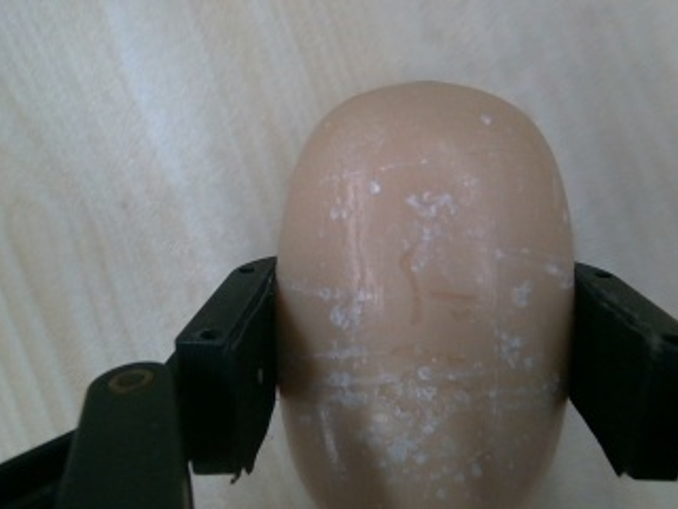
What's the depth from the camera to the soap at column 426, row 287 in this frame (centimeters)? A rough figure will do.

About 7 cm.

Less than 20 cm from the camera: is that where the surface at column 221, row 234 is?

Yes

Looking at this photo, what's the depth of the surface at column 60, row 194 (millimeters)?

Close to 113 mm.

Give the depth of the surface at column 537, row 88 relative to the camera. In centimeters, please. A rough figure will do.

11 cm or so.

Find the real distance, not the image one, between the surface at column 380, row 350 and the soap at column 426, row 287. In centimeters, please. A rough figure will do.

Close to 1 cm.

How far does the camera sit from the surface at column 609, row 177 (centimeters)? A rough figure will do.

It's about 11 cm away.

